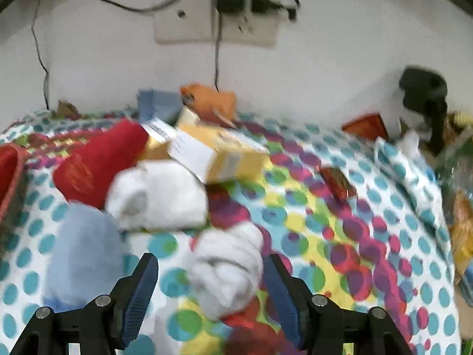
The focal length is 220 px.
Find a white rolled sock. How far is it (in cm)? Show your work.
Position in the image: (158, 199)
Endpoints: (155, 160), (156, 230)
Size in pixels = √((156 − 155)² + (230 − 160)²) = 70 px
Actual size ≈ 5.6 cm
Depth = focal length × actual size ÷ size in pixels = 220 × 5.6 ÷ 70 = 17.6 cm
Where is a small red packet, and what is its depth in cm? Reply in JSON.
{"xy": [338, 181], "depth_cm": 19.8}
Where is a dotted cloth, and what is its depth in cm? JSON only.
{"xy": [317, 263], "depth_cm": 16.1}
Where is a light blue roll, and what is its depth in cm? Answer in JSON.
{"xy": [84, 252], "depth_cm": 13.1}
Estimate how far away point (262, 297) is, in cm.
14.6
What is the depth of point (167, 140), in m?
0.23
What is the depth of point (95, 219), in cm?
14.4
